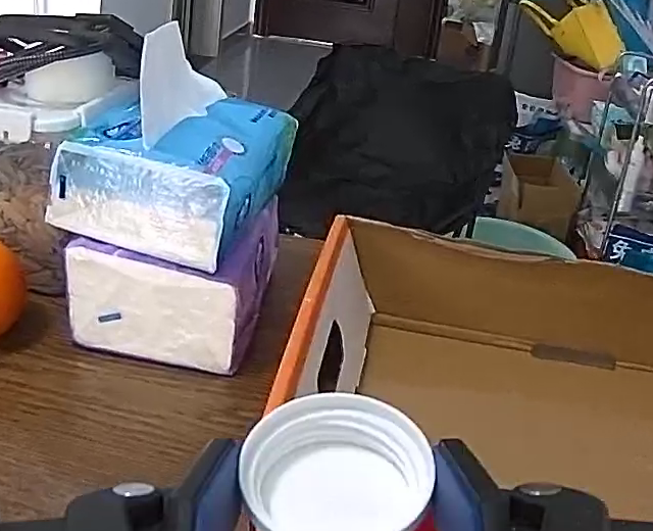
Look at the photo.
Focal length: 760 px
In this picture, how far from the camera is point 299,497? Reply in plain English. About 0.143 metres.
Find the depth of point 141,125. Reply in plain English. Roughly 0.405 metres.
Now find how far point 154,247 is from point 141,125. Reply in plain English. I'd say 0.071 metres.
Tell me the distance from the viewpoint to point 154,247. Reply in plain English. I'd say 0.387 metres.
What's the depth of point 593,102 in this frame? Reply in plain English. 2.340 metres, roughly.
